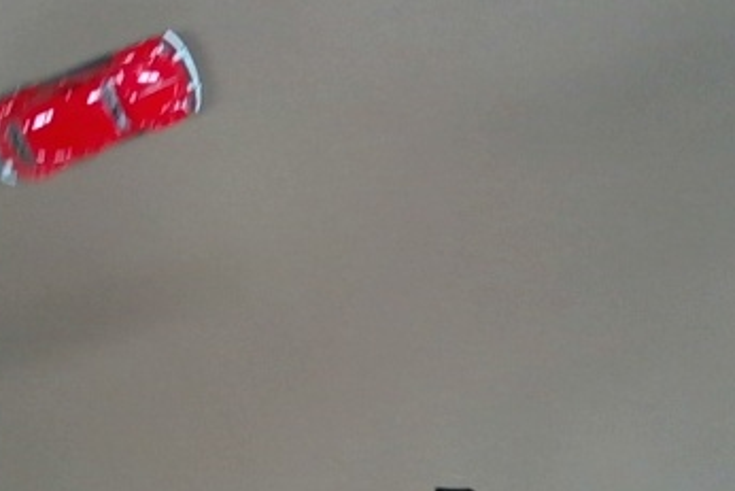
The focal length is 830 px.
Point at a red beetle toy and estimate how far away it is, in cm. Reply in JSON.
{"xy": [92, 107], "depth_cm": 41.6}
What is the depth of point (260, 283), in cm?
47.8
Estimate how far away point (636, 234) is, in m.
0.49
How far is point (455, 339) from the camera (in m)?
0.50
